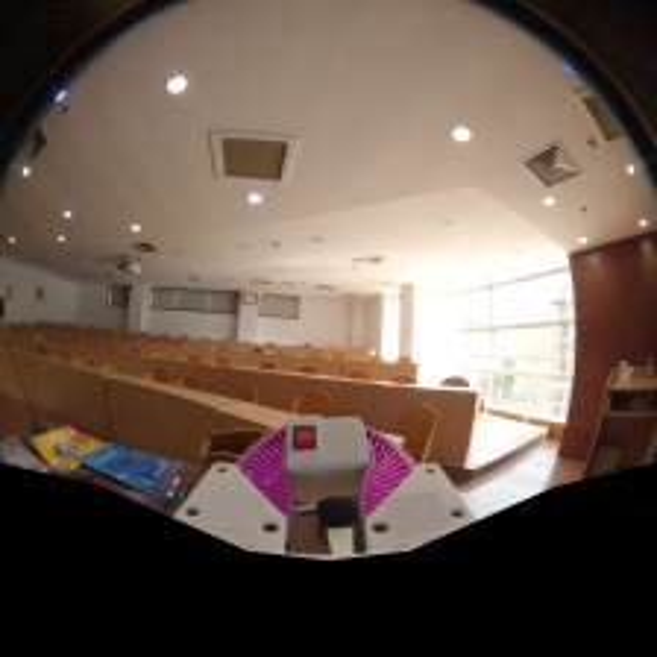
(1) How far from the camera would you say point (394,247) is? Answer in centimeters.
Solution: The camera is 307.7 cm from point (394,247).
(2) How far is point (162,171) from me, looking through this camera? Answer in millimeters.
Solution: 1297 mm from the camera.
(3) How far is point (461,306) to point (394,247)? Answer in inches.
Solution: That's roughly 110.5 in.
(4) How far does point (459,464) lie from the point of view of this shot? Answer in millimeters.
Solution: Point (459,464) sits about 2052 mm away.
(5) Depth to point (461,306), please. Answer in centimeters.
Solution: Close to 495.4 cm.
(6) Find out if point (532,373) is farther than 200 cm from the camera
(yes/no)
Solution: yes
